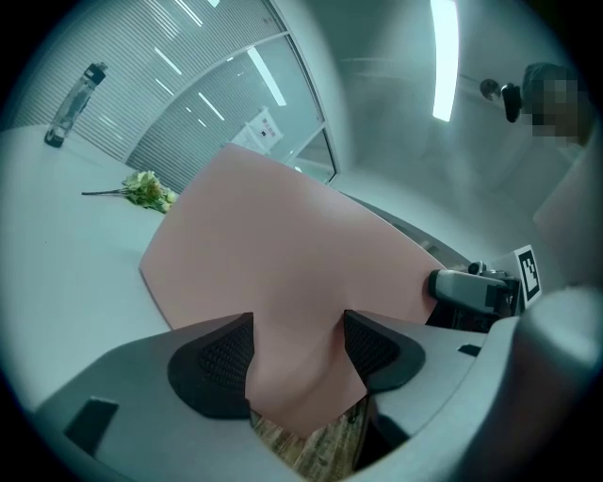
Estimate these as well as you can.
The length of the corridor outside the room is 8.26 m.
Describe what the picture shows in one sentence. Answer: A fisheye view shows a gripper's two dark, textured fingers at a flat pinkish object, with a bottle and some flowers on a white table and a glass wall with blinds behind.
Is point [390, 214] less than 90cm away from where the picture was taken? Reply YES or NO. Answer: NO.
Where along the depth axis is point [267, 190], counting from the camera? Answer: About 11.8cm.
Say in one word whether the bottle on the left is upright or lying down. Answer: Upright
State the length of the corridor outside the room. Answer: 8.26 m
Has the point near [283, 254] got more than 5.7cm of space between it and the camera? Reply YES or NO. Answer: YES.
